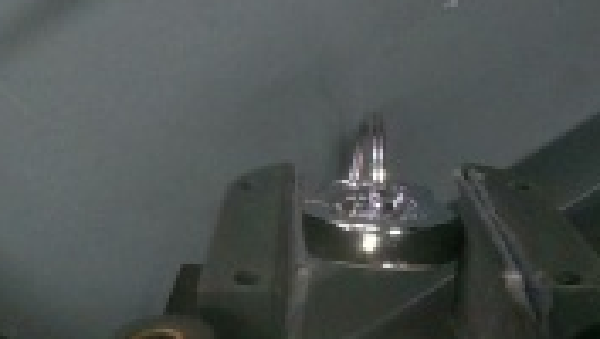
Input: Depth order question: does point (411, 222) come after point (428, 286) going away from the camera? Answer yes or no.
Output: No
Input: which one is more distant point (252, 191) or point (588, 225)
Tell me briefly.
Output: Point (588, 225), I'd say.
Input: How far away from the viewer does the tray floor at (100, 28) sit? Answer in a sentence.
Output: I'd say 0.161 m.
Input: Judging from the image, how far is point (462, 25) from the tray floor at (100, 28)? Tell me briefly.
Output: Approximately 0.081 m.
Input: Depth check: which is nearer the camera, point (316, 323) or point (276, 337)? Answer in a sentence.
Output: Point (276, 337) sits closer.
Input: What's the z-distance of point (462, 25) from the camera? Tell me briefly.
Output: Roughly 0.167 m.
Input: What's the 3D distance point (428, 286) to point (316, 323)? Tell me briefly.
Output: Straight line: 0.028 m.
